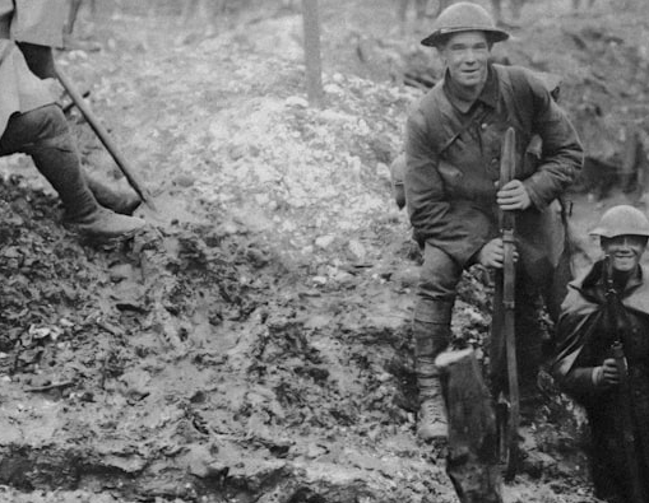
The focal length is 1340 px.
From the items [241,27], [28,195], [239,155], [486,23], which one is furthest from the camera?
[241,27]

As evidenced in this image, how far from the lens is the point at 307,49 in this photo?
8941 millimetres

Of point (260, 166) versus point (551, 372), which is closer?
point (551, 372)

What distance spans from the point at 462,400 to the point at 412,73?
6.57 metres

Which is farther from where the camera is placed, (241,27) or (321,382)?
(241,27)

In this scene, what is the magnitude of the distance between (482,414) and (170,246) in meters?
3.15

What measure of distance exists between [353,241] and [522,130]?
179 cm

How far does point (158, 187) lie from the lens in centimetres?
816

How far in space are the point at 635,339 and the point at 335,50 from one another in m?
5.10

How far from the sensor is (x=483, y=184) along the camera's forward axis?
621 cm

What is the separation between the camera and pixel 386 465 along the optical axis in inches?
234

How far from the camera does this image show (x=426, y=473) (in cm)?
595

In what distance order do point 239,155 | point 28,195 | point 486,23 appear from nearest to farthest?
1. point 486,23
2. point 28,195
3. point 239,155

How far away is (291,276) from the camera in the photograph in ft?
24.4

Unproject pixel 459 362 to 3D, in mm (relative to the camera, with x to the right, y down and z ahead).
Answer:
(437, 358, 4350)

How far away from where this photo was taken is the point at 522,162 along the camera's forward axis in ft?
20.5

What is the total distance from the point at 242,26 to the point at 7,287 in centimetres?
653

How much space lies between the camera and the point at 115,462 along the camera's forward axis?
5.69 meters

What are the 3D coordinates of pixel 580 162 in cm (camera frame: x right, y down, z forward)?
(123, -42, 635)

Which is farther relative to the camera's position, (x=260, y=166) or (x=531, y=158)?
(x=260, y=166)

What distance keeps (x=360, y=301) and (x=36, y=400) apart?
1.89 metres

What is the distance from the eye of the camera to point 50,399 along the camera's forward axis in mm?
6055

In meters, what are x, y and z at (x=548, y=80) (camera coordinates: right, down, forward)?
(1.09, -0.83, 6.44)
